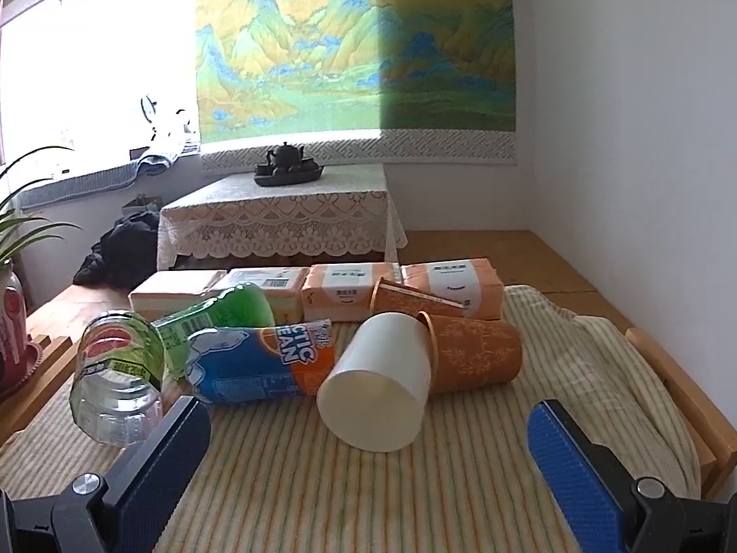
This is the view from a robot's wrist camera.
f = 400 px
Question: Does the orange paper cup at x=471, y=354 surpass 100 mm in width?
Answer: no

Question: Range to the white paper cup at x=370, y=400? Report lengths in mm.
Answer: 260

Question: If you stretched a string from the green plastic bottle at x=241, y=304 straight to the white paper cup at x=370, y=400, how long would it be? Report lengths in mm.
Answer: 188

